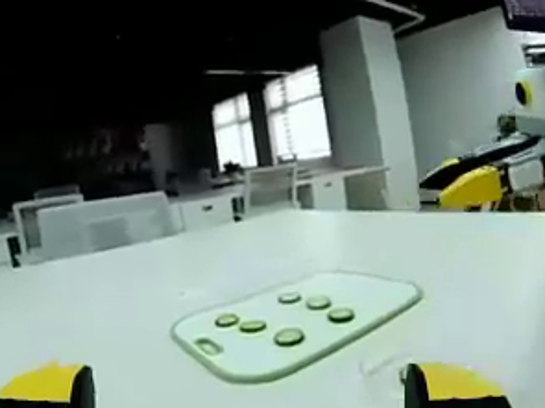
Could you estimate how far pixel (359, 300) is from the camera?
0.479 metres.

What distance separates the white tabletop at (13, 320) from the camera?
0.504 metres.

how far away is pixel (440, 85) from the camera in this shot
4.777 metres.

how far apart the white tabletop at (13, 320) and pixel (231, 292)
0.360 metres.

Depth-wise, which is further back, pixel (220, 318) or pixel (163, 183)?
Pixel (163, 183).

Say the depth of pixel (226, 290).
0.606 metres.

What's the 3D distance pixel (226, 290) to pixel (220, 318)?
0.143 metres.

